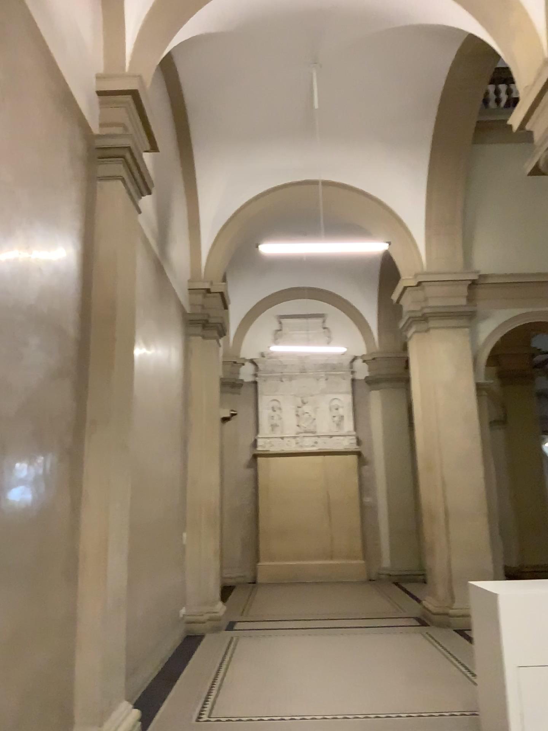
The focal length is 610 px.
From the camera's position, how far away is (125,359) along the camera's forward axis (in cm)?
429

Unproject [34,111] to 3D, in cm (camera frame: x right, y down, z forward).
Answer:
(-131, -137, 331)

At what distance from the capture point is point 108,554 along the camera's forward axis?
156 inches

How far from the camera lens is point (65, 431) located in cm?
364

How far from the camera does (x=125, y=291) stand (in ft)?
14.3

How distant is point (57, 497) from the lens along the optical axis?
11.4 ft

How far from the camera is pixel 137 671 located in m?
4.56

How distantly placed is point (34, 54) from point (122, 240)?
1363 millimetres

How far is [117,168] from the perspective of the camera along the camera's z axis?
4543 millimetres

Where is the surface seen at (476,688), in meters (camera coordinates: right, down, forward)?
(1.39, 2.24, 4.21)

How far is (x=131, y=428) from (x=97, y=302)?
0.92 m

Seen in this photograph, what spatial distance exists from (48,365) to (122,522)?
127 centimetres

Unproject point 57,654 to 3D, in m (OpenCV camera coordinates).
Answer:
(-1.22, 1.63, 3.43)

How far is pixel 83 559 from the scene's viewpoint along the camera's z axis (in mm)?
3787

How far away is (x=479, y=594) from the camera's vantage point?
4.05 metres
